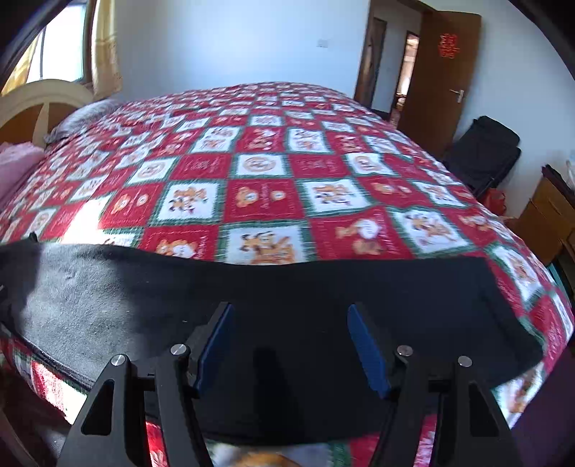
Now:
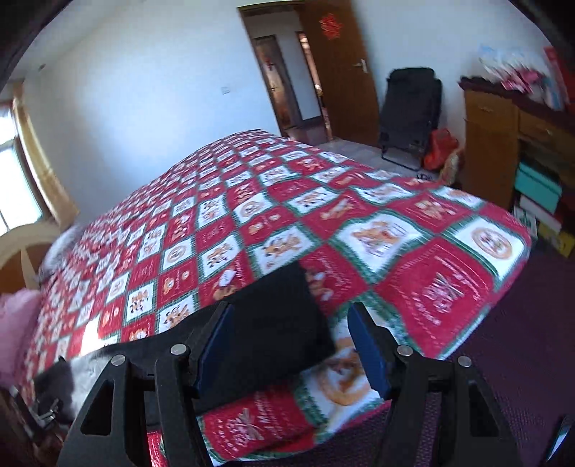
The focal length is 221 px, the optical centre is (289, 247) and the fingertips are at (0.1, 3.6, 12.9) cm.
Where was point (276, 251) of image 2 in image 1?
[426, 229]
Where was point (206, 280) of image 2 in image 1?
[321, 217]
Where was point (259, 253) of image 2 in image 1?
[403, 220]
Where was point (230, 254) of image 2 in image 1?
[353, 200]
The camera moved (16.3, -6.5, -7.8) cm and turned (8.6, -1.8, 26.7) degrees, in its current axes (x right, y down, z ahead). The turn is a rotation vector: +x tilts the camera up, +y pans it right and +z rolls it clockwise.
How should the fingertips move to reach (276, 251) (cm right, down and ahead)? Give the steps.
In image 1: (426, 229)
Lens distortion: too large to triangulate
Depth by eye: about 29.8 cm
Right of the camera = (x - centre x) * depth / focal length = (276 - 289) * 29.8 / 221 = -1.8 cm
Down from the camera = (y - centre y) * depth / focal length = (251 - 247) * 29.8 / 221 = 0.5 cm
From the fingertips = (right, down, depth) - fingertips = (-1.8, 0.5, 29.8) - (0.1, 3.6, 12.9) = (-1.9, -3.1, 16.9) cm
Is that point where the fingertips would close? no
